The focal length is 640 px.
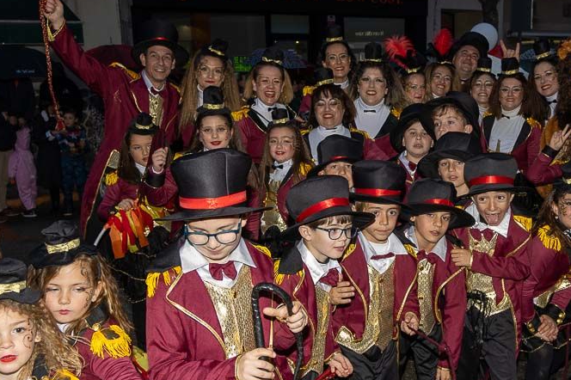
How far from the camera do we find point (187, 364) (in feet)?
8.78

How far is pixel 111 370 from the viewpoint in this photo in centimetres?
292

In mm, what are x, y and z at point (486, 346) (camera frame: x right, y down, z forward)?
(1193, 933, 3710)

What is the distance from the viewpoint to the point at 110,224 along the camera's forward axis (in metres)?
5.00

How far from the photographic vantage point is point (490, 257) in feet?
12.3

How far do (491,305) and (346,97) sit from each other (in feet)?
8.28

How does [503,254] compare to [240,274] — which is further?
[503,254]

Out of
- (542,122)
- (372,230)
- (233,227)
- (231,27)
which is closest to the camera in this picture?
(233,227)

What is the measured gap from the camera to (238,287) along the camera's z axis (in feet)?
9.33

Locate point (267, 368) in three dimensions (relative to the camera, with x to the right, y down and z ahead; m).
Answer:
(-0.07, 0.68, 2.47)

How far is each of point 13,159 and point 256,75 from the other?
6.40 metres

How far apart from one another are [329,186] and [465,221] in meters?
0.96

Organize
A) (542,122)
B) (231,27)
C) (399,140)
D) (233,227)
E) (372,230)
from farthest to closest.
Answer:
(231,27) → (542,122) → (399,140) → (372,230) → (233,227)

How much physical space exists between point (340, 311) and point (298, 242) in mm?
465

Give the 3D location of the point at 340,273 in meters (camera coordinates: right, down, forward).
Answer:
(0.30, 0.44, 3.39)

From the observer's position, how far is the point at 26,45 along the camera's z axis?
45.1ft

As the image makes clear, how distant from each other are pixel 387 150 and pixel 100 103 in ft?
23.2

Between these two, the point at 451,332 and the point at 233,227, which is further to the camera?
the point at 451,332

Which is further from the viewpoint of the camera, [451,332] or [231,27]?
[231,27]

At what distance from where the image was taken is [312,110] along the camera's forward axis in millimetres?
5782

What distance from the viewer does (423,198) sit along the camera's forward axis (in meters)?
3.52

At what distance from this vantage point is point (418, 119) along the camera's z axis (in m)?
4.71

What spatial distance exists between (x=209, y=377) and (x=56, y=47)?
3.58 metres
